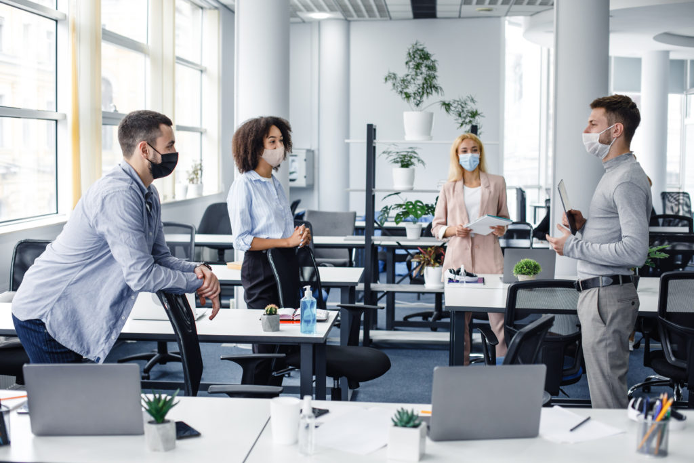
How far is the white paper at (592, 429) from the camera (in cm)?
199.2
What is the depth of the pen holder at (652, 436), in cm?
179.6
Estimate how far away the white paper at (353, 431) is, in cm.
196.6
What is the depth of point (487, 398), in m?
1.834
